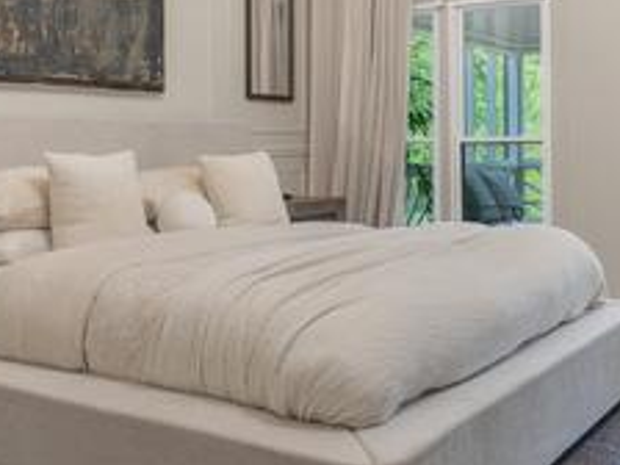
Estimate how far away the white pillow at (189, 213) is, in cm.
363.1
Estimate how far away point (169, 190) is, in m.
3.920
